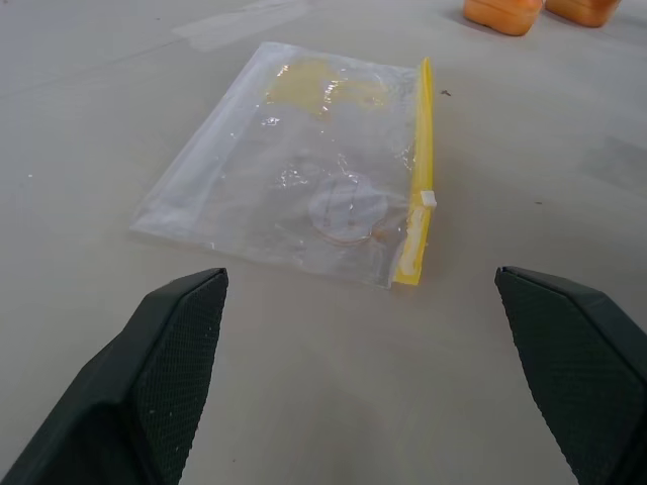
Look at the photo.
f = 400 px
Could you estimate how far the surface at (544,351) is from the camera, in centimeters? 8 cm
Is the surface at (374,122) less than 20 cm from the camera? no
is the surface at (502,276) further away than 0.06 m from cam yes
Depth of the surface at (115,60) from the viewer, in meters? 0.28 m
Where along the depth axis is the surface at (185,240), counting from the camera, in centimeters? 17 cm
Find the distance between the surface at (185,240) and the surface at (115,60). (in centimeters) 19 cm
